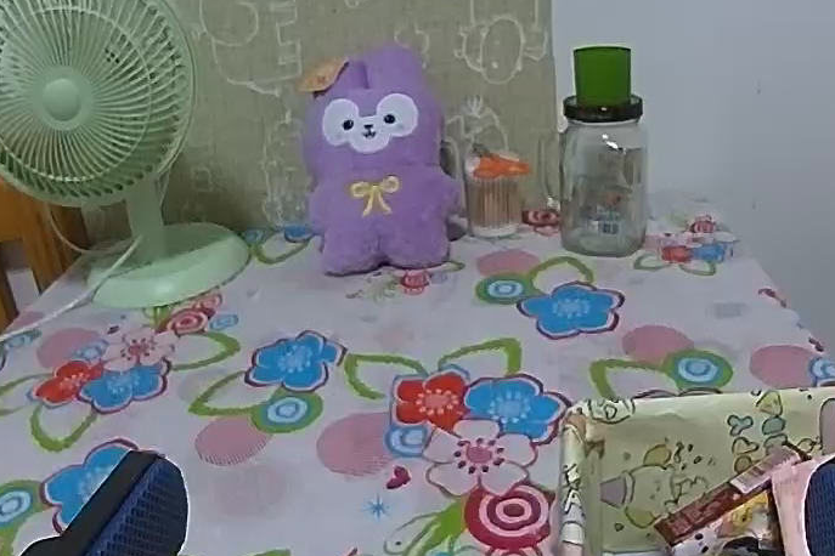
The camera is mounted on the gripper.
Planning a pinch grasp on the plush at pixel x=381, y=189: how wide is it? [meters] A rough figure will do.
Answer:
approximately 0.13 meters
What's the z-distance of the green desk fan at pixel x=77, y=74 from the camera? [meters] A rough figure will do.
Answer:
approximately 0.52 meters
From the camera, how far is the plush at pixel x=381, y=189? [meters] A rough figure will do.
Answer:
approximately 0.67 meters
